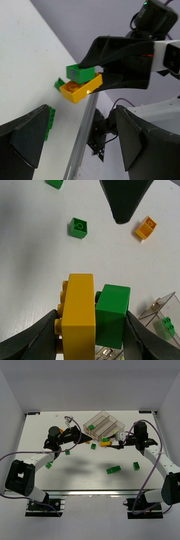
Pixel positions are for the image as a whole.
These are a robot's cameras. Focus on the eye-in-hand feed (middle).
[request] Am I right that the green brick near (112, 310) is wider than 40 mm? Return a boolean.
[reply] false
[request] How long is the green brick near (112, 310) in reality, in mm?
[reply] about 42 mm
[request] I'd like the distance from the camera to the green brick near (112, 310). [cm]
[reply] about 12.8 cm
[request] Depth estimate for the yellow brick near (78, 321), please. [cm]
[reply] about 11.7 cm
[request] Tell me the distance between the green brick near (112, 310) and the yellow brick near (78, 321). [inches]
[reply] about 0.9 in
